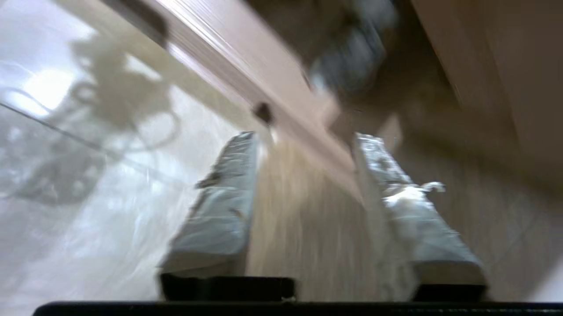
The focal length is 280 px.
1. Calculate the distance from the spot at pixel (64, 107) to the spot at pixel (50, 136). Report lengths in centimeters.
5.8 cm
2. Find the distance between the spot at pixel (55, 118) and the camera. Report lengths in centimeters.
46.5 cm
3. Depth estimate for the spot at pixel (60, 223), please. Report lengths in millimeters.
525 mm
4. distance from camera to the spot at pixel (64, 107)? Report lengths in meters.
0.464 m
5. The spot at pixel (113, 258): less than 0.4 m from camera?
no
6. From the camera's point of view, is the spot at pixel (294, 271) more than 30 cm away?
yes
